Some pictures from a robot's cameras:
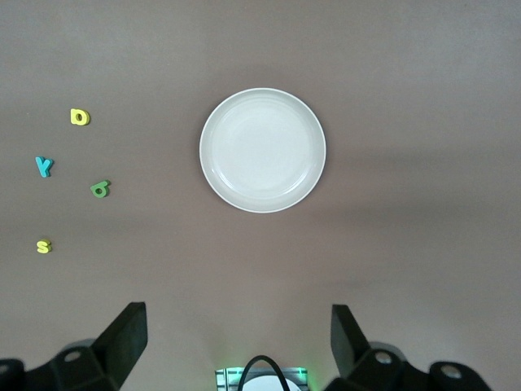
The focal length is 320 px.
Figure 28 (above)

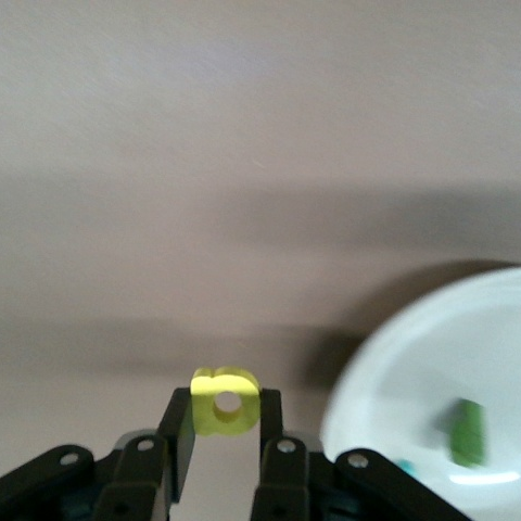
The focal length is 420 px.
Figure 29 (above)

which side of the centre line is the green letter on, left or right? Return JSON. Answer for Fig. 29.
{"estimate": "right"}
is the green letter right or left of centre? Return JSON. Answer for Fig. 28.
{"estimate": "left"}
